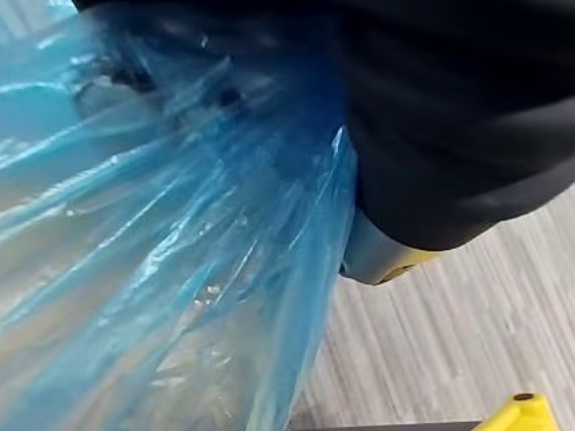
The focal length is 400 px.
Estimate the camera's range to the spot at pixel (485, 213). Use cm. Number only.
7.5
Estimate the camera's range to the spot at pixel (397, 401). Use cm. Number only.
91.4
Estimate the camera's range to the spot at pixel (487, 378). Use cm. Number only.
110.8
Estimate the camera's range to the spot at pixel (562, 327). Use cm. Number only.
146.7
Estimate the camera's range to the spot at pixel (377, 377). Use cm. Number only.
90.4
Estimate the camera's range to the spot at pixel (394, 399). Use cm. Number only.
91.1
